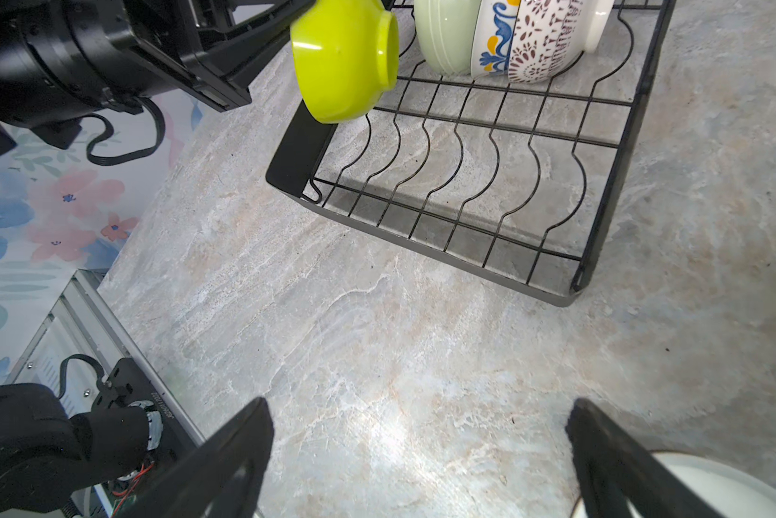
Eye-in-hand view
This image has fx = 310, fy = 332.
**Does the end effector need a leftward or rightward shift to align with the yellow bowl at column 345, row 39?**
left

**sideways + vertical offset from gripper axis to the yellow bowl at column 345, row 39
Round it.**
left: 6 cm and up: 10 cm

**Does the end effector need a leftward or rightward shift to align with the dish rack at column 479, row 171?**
right

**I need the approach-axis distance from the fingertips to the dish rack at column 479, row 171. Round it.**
24 cm

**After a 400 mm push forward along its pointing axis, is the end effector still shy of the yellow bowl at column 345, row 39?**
no

